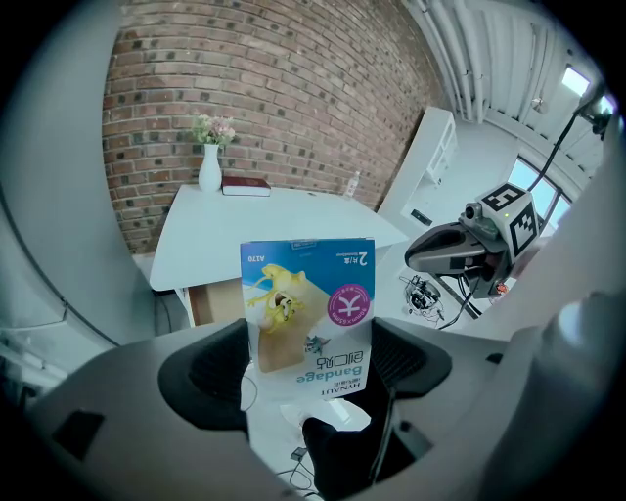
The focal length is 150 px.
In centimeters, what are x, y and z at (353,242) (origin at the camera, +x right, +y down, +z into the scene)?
(2.4, -0.4, 8.4)

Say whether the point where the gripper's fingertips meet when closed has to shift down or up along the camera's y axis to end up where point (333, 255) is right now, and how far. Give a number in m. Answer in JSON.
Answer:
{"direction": "up", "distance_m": 0.049}

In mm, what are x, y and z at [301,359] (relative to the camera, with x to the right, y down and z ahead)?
(-6, 70, 80)

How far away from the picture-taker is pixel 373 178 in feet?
4.42

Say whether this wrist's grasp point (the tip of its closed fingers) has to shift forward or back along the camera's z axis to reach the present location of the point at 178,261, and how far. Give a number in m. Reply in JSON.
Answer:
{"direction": "forward", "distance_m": 0.171}

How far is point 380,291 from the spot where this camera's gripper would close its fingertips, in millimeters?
1747

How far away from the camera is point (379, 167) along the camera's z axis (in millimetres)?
1287

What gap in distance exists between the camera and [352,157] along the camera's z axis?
104.4 cm

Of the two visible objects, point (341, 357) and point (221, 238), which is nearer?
point (341, 357)

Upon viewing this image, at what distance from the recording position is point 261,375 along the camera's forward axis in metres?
0.08

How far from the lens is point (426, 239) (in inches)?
7.52

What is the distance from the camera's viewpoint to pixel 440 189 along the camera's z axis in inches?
69.88

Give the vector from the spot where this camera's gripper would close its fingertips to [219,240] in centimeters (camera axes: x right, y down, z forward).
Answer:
(-27.0, -7.6, 27.2)

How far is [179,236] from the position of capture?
0.34m

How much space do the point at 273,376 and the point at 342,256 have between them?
90 mm

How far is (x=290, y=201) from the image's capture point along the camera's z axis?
757 mm

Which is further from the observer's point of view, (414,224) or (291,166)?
(414,224)

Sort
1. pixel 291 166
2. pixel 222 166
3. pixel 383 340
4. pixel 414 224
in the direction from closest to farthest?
pixel 383 340
pixel 222 166
pixel 291 166
pixel 414 224

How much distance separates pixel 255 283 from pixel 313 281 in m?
0.03

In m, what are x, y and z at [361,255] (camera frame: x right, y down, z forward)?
(0.029, 0.004, 0.085)

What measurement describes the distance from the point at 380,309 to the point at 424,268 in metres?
1.45

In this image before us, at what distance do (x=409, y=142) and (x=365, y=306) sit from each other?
198.2cm

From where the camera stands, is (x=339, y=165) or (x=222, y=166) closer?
(x=222, y=166)

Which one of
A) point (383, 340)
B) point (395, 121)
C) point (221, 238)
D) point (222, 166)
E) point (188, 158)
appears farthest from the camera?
point (395, 121)

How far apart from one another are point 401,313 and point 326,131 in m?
1.81

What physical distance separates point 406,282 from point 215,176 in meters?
2.38

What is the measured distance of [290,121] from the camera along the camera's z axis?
25.94 inches
